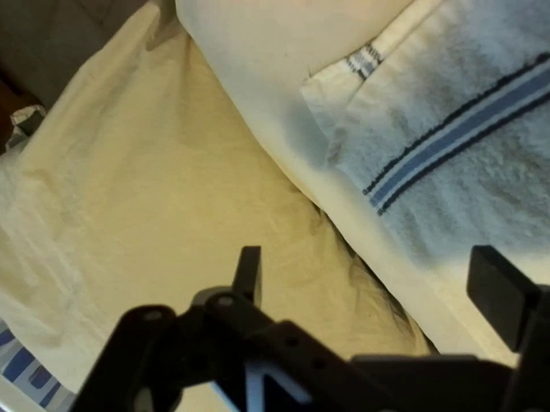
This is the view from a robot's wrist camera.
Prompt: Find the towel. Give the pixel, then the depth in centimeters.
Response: <527, 172>, 17 cm

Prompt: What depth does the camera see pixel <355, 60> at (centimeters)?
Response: 19 cm.

